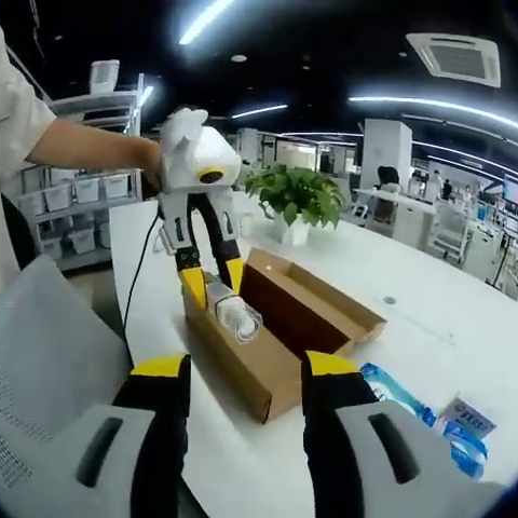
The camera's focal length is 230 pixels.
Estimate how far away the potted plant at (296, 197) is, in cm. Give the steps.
True span: about 23.6 cm
Edges: (280, 165), (310, 225)
Span in pixels = sqrt((310 - 280)^2 + (225 - 165)^2) = 67 px
Distance from the camera = focal length * true span / span in pixels = 230 * 23.6 / 67 = 81.0 cm
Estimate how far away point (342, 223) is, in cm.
119.6
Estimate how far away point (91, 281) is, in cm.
196.0
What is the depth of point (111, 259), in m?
2.199
